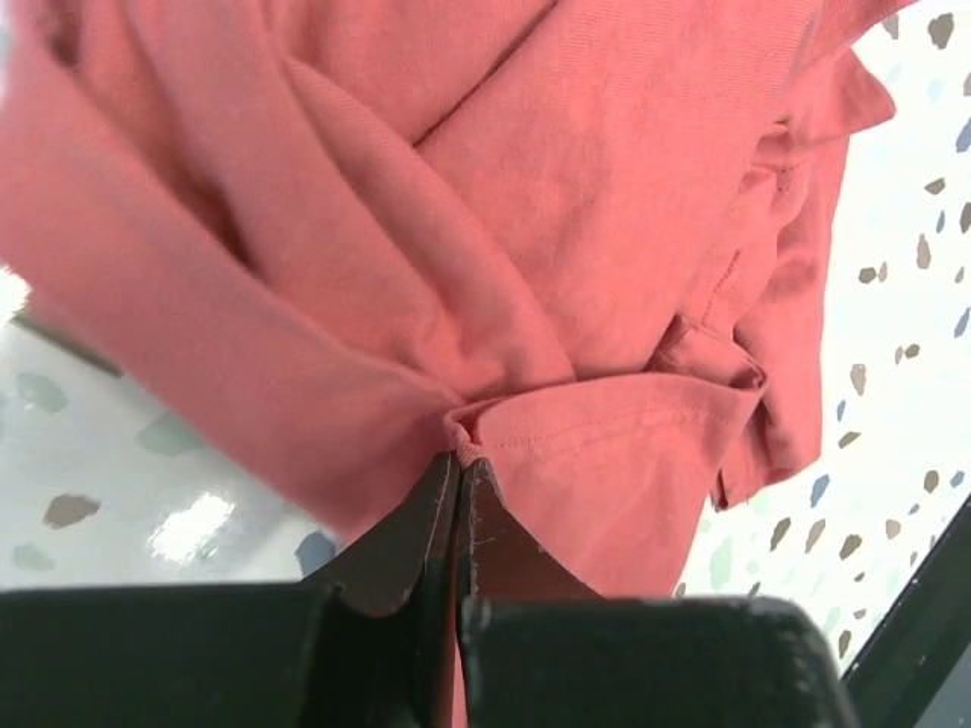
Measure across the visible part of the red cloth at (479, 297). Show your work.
True size ≈ 25.1 cm
Opposite edges: (38, 297), (821, 297)
Size in pixels = 821 - 38 = 783 px
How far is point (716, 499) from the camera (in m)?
0.258
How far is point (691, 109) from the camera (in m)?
0.162
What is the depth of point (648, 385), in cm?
18.4
